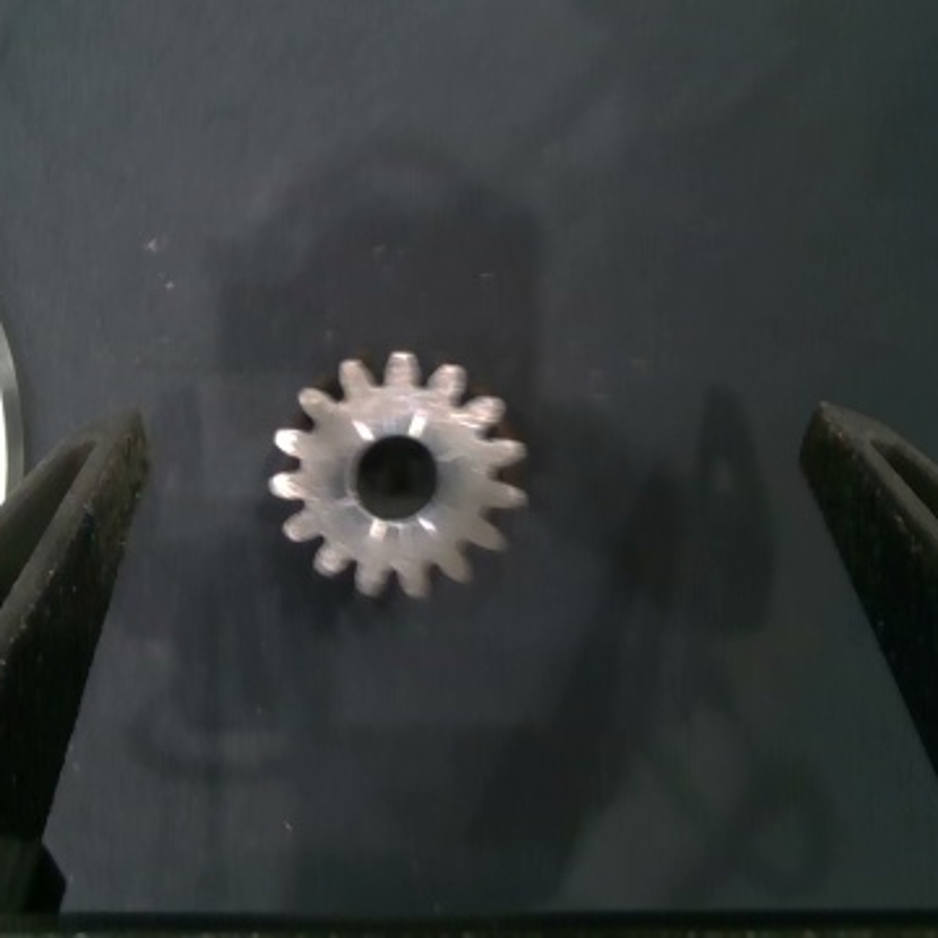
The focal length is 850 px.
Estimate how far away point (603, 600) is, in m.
0.173
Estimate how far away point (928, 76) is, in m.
0.150
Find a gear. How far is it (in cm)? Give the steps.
Location: (394, 483)
Opposite edges: (398, 353), (398, 577)
Span in pixels = 577 − 353 = 224 px
Physical span ≈ 3.8 cm
Distance = focal length × physical span / span in pixels = 850 × 3.8 / 224 = 14.4 cm
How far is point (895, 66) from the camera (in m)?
0.149
